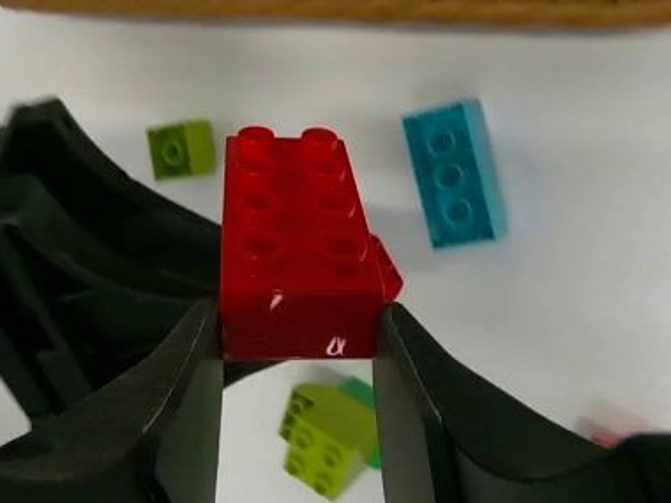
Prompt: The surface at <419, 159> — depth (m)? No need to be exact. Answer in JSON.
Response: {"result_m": 0.32}

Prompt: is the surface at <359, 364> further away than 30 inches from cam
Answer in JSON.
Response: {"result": false}

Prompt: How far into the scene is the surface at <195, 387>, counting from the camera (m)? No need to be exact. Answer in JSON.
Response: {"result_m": 0.10}

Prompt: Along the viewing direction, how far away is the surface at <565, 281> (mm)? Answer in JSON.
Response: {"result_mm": 316}

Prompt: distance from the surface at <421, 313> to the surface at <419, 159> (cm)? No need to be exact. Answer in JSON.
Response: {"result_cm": 8}

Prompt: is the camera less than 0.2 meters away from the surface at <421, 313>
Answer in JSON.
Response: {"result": false}

